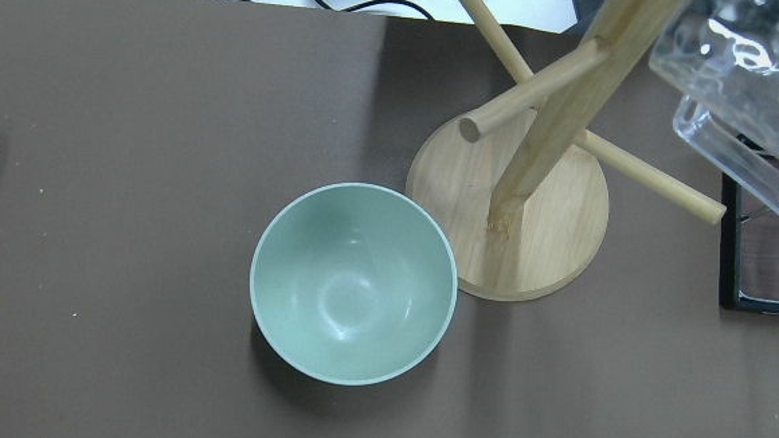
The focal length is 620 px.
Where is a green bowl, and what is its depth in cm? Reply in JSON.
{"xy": [353, 269], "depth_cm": 45.0}
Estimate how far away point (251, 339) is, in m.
0.454
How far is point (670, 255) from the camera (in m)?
0.464
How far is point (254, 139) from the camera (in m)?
0.485
